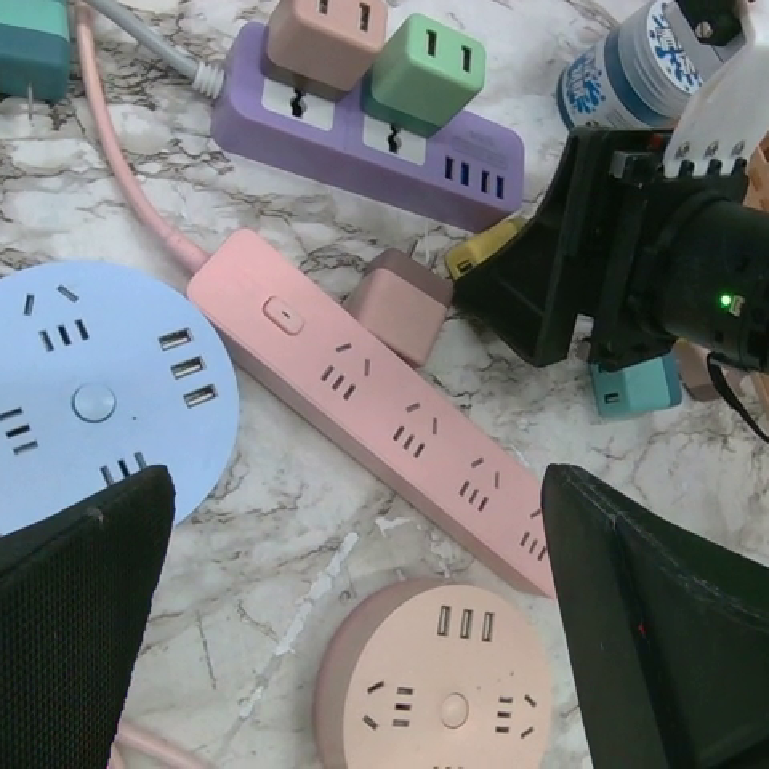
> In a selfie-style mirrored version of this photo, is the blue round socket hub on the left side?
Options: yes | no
no
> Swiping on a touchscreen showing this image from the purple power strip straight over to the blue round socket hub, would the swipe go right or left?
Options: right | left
left
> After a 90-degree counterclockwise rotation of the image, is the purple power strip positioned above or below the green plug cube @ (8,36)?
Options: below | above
above
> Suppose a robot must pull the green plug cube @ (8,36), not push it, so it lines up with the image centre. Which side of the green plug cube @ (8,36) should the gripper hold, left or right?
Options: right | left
right
